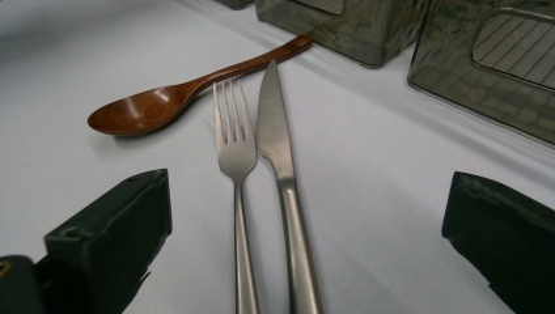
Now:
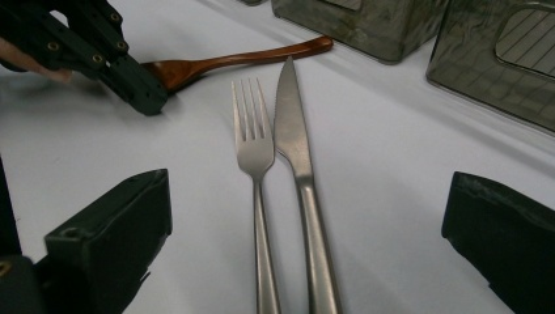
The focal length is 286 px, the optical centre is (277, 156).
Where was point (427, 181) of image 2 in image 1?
[409, 182]
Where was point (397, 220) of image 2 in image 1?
[379, 222]
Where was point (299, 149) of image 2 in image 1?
[281, 151]
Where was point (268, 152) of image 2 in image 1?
[250, 154]
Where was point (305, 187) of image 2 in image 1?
[287, 190]
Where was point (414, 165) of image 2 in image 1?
[396, 167]
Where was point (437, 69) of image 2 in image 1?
[418, 73]
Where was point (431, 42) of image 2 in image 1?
[411, 47]
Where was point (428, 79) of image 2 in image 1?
[409, 82]
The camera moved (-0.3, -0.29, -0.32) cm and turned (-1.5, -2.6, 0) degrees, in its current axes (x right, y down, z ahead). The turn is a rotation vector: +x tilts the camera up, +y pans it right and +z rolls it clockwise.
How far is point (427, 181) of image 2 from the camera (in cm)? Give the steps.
Same point in image 1: (409, 182)
Lens distortion: small
With the camera's turn undone = (409, 182) rotated by (1.5, 2.6, 0) degrees = (425, 175)
Shift in y = 175 - 181 = -6 px, too small to triangulate
Estimated depth ≈ 14.9 cm
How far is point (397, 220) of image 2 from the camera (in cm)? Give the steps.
Same point in image 1: (379, 222)
Lens distortion: small
With the camera's turn undone = (379, 222) rotated by (1.5, 2.6, 0) degrees = (393, 215)
Shift in y = 215 - 220 = -5 px, too small to triangulate
Estimated depth ≈ 13.8 cm
